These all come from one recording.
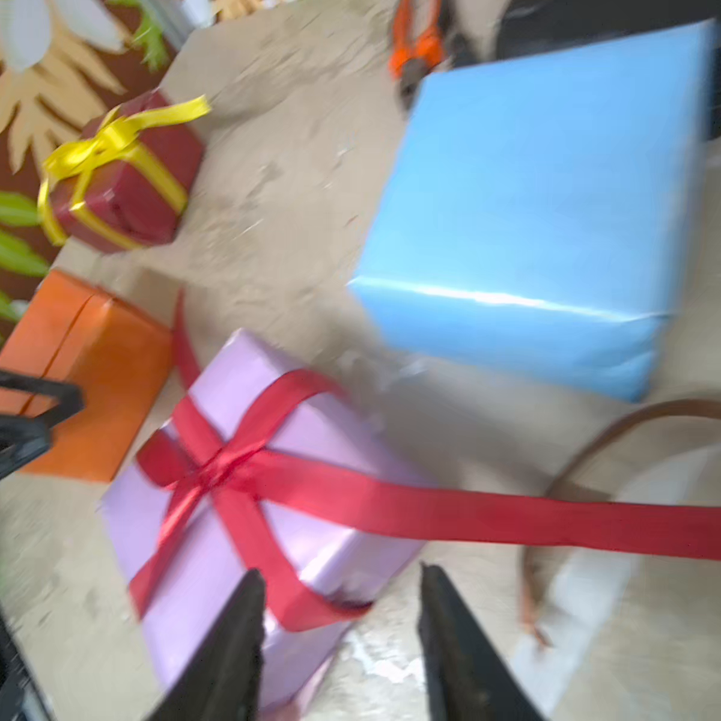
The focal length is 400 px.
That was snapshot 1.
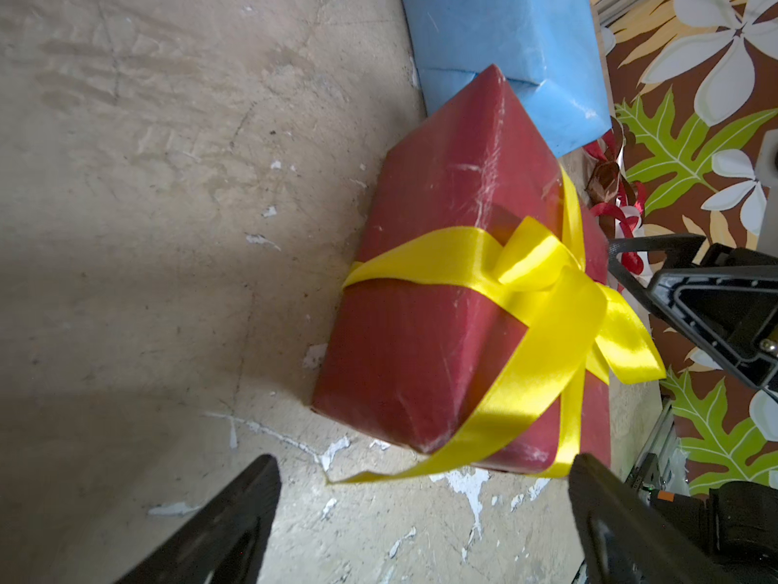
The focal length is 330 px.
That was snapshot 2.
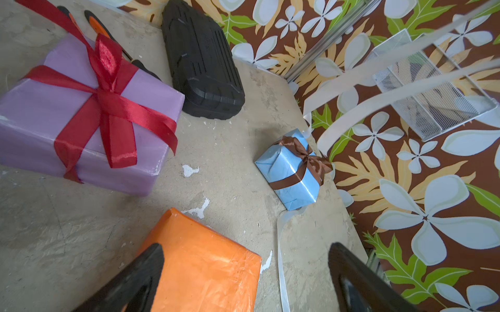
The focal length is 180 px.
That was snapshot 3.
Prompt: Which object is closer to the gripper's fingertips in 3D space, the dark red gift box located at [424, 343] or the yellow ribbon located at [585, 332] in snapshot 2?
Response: The dark red gift box.

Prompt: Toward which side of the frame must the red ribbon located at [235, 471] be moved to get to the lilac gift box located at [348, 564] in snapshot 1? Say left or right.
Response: Right.

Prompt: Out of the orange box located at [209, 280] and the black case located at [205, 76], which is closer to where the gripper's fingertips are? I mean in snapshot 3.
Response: The orange box.

